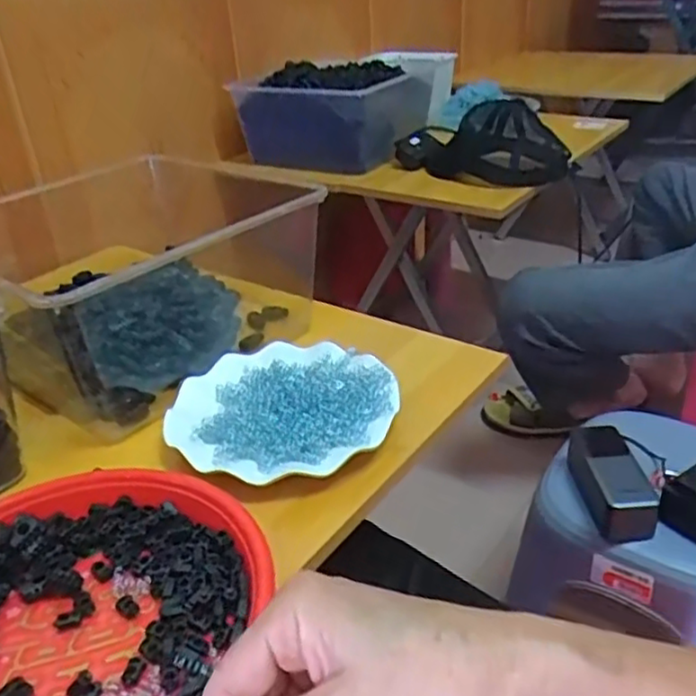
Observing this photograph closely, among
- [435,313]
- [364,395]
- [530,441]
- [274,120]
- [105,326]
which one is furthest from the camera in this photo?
[435,313]

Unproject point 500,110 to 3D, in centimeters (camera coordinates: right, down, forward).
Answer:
(24.6, -38.5, 109.9)

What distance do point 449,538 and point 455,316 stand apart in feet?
1.902

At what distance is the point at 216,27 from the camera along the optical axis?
48.59 inches

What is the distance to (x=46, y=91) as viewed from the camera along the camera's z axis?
99.5cm

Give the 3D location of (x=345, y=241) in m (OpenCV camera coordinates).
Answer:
(-0.005, -0.218, 1.388)

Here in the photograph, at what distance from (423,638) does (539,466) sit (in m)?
1.157

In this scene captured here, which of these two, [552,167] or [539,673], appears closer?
[539,673]

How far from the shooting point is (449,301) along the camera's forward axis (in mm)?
1530

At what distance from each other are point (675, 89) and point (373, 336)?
1954 millimetres

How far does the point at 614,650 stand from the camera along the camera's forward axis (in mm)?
268

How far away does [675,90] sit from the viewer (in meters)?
2.158

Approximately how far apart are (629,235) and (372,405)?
3.769 ft

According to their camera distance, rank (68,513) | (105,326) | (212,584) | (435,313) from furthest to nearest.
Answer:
(435,313)
(105,326)
(68,513)
(212,584)

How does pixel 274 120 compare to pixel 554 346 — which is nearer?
pixel 554 346

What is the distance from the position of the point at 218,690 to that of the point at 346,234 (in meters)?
1.176

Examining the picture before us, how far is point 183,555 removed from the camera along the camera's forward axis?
440 mm

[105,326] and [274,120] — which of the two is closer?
[105,326]

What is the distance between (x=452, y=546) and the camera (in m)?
1.110

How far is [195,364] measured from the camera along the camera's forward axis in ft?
2.124

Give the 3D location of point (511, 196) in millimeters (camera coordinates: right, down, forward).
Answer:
(250, -232, 1041)

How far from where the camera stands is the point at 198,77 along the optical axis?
1.319m
